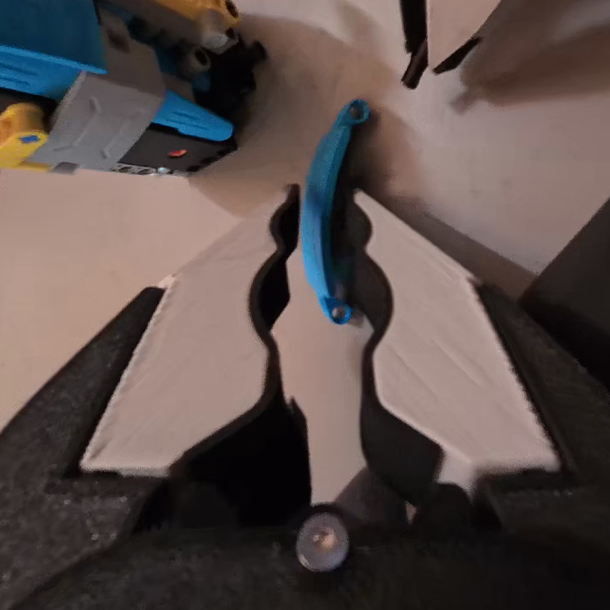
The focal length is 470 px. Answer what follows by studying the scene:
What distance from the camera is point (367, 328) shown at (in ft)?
0.52

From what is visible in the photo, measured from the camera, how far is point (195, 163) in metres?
0.18

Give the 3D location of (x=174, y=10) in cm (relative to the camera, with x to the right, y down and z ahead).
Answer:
(-3.6, -8.3, 12.2)

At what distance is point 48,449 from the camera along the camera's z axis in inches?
2.77

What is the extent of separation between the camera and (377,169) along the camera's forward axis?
14.6 centimetres

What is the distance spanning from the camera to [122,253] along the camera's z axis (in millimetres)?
217

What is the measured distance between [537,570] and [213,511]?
3.7 cm

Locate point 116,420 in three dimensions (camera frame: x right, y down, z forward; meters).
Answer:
(-0.027, 0.016, 0.073)

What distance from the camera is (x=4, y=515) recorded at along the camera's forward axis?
0.210 ft

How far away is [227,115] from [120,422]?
13.5 centimetres

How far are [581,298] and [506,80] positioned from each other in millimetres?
63

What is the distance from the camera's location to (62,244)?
239 mm

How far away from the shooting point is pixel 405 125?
5.45 inches

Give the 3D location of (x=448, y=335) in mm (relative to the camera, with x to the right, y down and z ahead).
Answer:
(26, 4, 84)

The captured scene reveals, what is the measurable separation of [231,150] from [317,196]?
5.4 centimetres

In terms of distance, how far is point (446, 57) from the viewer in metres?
0.10
